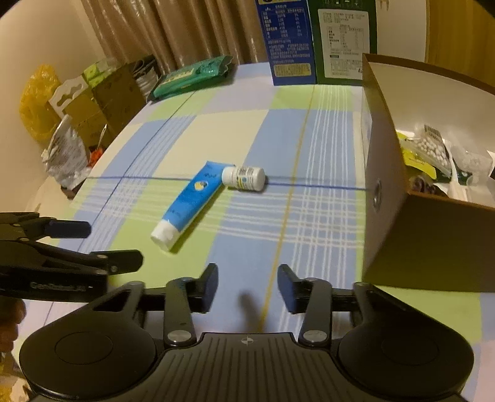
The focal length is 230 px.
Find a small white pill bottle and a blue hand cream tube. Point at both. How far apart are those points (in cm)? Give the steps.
Small white pill bottle: pixel (244, 177), depth ≈ 26.0 cm
Blue hand cream tube: pixel (182, 211), depth ≈ 24.9 cm
Gap across the image ≈ 7.8 cm
Depth gap = 26.0 - 24.9 = 1.1 cm
Total distance = √(gap across the image² + depth gap²) = √(7.8² + 1.1²) = 7.9 cm
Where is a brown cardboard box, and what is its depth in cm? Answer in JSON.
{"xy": [421, 240], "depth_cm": 10.6}
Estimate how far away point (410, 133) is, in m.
0.265
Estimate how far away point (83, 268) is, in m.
0.111
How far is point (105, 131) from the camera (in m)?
0.944
